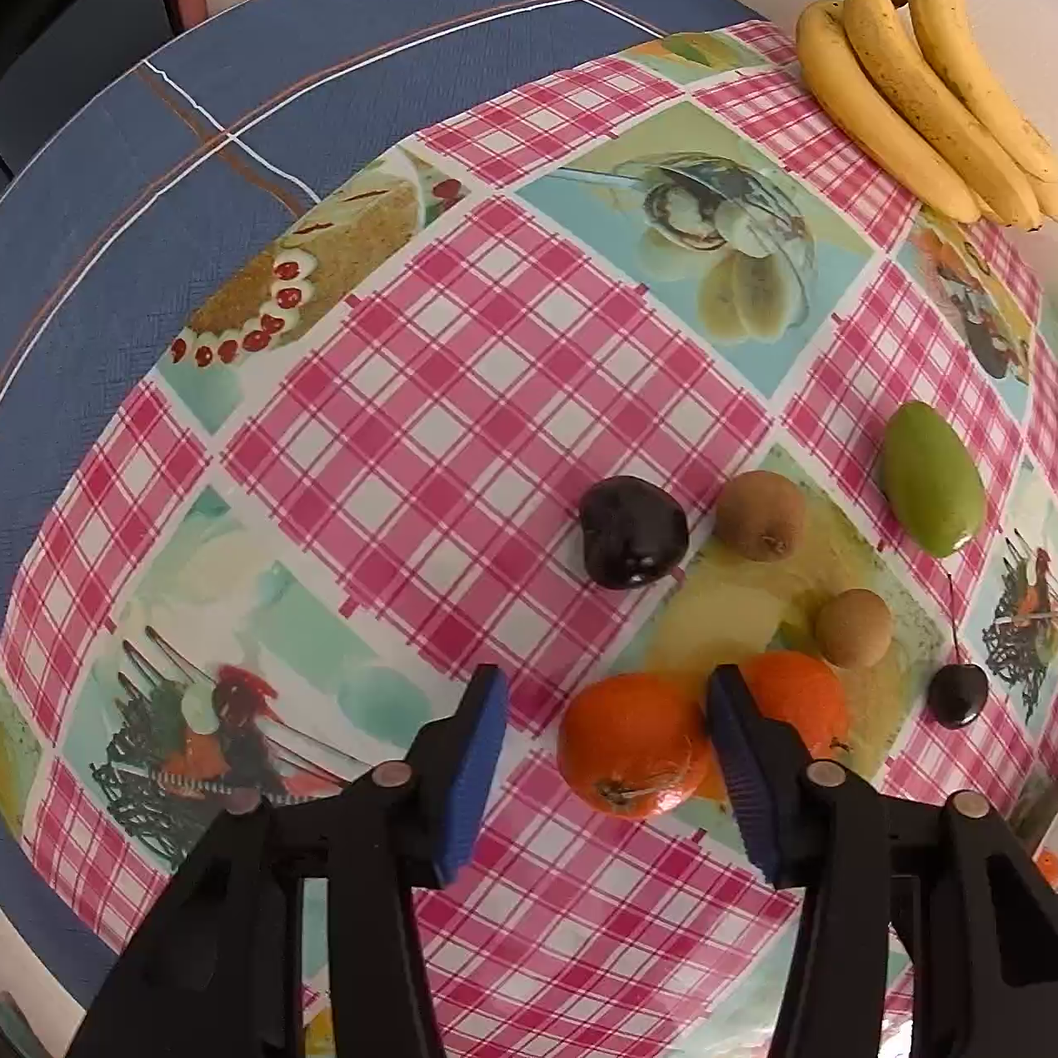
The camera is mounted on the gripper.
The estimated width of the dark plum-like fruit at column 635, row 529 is 1 in.
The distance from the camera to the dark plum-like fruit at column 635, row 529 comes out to 5 in.
